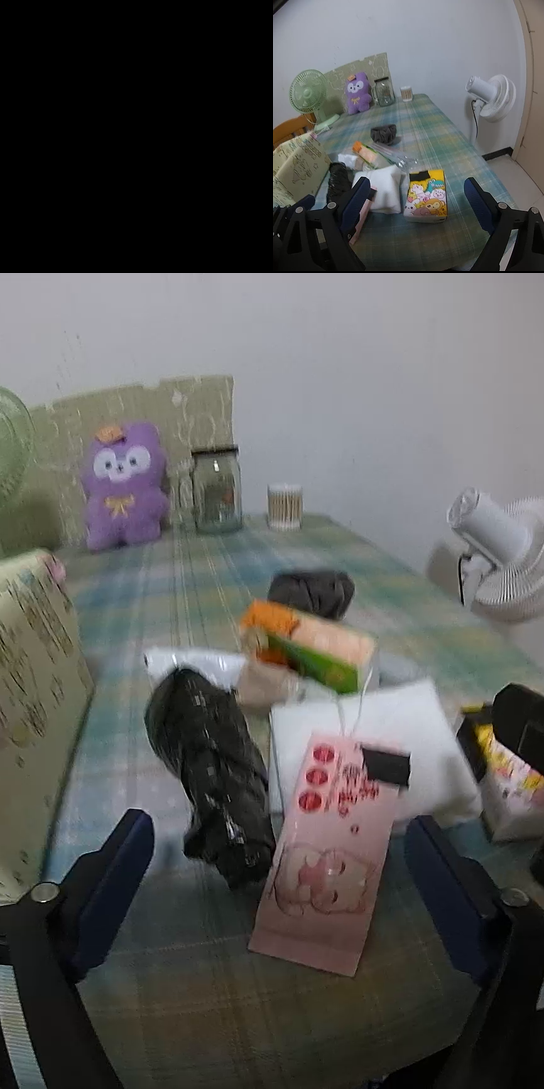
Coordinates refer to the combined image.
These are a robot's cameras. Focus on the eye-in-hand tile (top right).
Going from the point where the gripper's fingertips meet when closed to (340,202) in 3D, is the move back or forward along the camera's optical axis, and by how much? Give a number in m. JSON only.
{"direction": "back", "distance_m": 0.057}

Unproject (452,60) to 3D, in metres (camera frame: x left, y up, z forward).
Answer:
(-0.249, 0.445, 0.626)

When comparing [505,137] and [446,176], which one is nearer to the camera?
[446,176]

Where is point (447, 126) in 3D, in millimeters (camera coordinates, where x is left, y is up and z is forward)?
(-104, 26, 335)

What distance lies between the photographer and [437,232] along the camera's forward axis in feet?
0.39

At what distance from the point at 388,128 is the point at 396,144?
51 mm

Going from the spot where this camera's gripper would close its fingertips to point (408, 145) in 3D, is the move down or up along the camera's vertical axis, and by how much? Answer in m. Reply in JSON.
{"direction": "up", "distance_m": 0.023}

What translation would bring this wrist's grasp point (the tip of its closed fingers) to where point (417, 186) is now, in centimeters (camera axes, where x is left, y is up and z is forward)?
(-0.1, -2.3, 3.4)

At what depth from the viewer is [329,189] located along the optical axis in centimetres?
16.1

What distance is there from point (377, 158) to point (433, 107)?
35.4cm

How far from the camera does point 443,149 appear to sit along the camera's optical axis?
0.829 ft

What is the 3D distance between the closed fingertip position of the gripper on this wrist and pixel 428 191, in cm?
3.8

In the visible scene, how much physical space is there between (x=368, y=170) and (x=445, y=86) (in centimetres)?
67.7

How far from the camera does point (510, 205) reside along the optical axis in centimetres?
11.5

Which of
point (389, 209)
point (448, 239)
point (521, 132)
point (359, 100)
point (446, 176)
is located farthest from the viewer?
point (521, 132)

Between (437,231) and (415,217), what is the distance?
35mm

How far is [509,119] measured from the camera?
2.790 feet

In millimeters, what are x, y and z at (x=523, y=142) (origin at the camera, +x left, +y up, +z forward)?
(-1036, -42, 806)

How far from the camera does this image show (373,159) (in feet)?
0.63

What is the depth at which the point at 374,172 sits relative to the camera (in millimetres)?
186

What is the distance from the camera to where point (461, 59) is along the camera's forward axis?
0.62 meters

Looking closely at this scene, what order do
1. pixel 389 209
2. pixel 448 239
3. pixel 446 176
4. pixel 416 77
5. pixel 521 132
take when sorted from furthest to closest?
pixel 521 132 → pixel 416 77 → pixel 446 176 → pixel 389 209 → pixel 448 239

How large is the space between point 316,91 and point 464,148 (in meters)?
0.64

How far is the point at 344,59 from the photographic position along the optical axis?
1.853 ft

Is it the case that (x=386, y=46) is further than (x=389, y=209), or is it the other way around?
(x=386, y=46)

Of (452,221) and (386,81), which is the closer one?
(452,221)

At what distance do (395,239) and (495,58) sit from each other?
1019 mm
